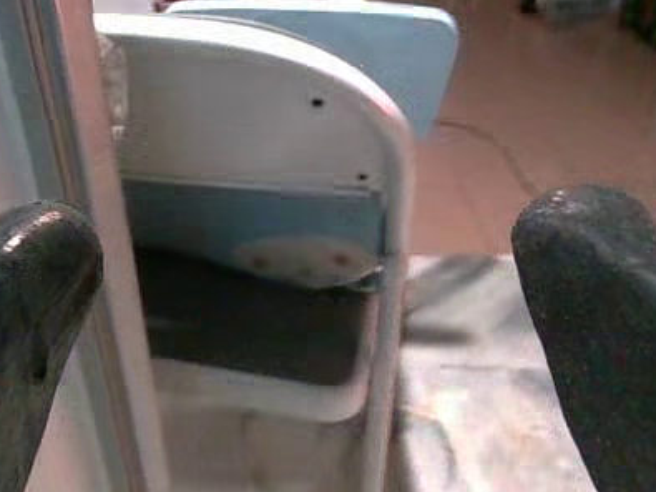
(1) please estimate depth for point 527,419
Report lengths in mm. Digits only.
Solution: 1116
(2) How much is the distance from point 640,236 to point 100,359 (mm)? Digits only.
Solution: 376
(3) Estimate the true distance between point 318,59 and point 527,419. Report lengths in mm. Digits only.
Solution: 857
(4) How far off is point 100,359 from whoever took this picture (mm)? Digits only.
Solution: 405
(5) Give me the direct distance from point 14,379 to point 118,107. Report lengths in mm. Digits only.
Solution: 329
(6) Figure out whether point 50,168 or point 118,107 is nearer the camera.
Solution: point 50,168
